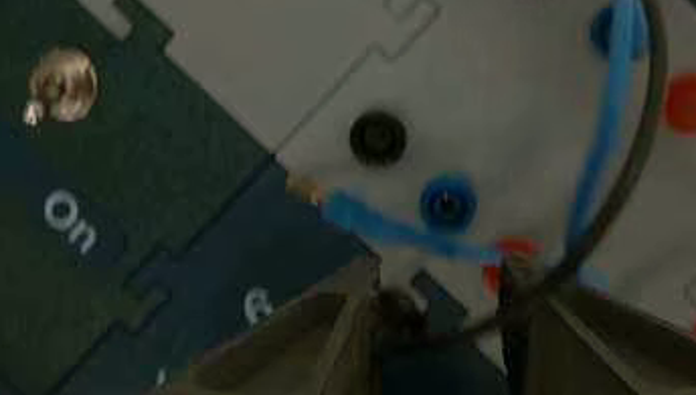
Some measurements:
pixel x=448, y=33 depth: 0.198m.
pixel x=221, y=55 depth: 0.208m.
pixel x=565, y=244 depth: 0.204m.
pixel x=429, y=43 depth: 0.199m.
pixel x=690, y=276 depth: 0.203m.
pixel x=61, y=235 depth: 0.227m.
